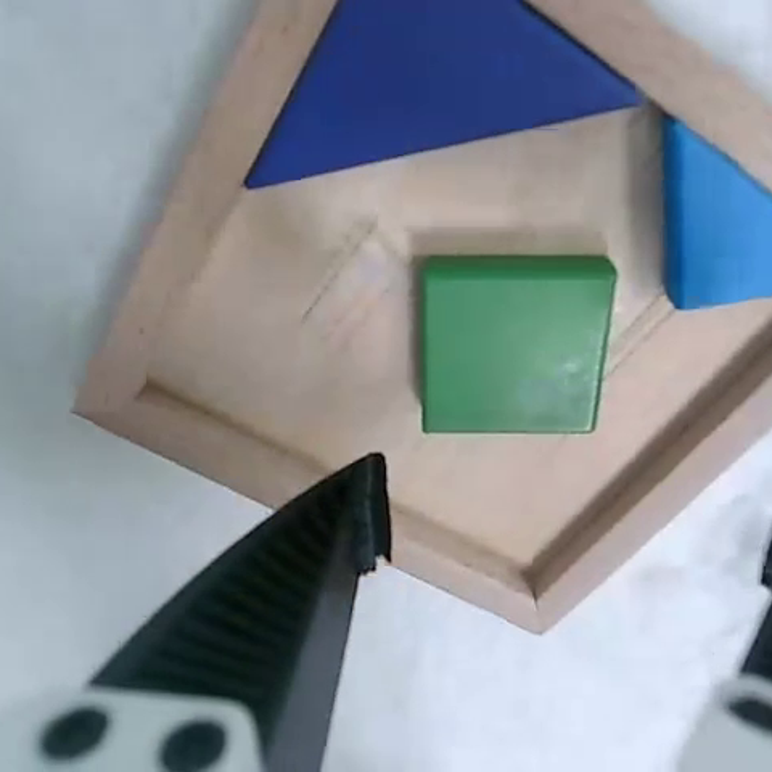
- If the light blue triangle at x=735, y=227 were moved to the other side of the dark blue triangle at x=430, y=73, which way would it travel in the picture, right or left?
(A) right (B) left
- (B) left
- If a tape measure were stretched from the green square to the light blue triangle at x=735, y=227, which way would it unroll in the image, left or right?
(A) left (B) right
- (B) right
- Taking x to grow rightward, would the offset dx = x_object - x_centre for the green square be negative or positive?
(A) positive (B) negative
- (A) positive
